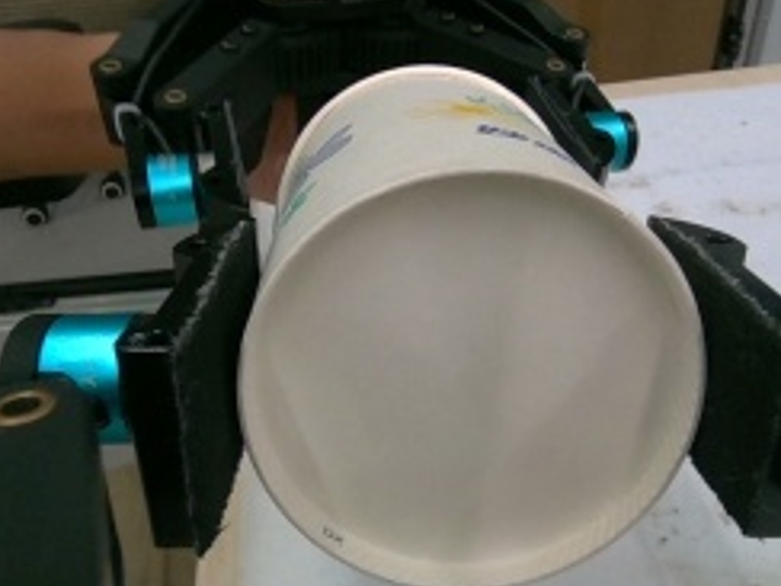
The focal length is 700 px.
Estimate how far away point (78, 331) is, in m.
0.073
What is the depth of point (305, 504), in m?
0.084
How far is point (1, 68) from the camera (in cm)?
31.4
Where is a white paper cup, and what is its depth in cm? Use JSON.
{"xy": [475, 341], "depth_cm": 7.6}
